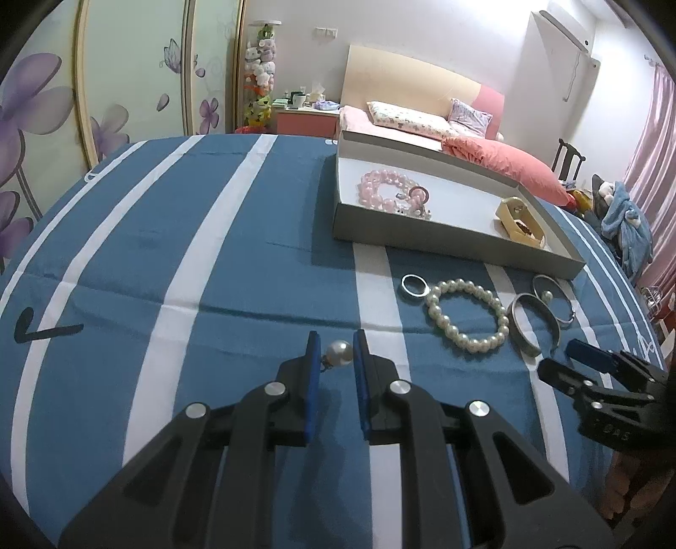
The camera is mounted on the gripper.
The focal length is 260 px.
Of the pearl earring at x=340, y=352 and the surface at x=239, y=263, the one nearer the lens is the pearl earring at x=340, y=352.
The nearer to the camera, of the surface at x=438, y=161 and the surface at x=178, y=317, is the surface at x=178, y=317.
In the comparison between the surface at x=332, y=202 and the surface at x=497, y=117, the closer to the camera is the surface at x=332, y=202.
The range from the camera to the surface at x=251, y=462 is 0.05 m.
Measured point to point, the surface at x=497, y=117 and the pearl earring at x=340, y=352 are 2.63 m apart.
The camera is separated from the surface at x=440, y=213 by 0.27 m.
